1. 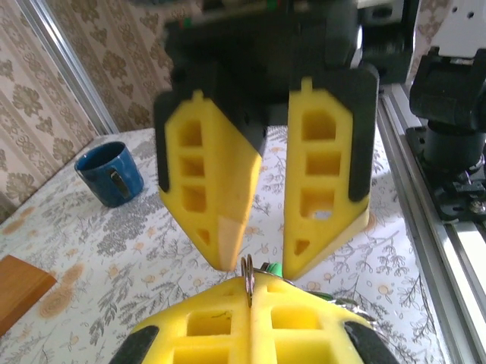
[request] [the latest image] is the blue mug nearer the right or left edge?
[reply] left
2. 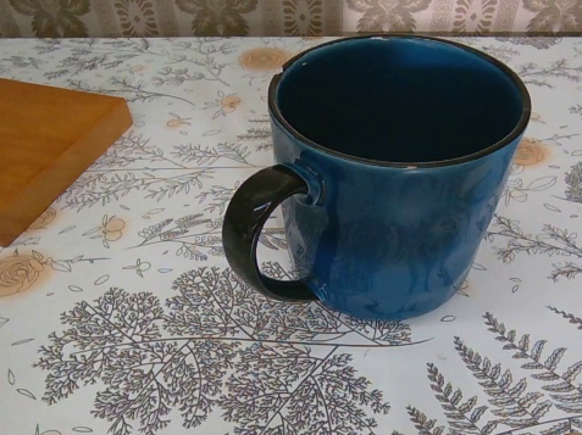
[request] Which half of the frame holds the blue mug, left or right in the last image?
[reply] right
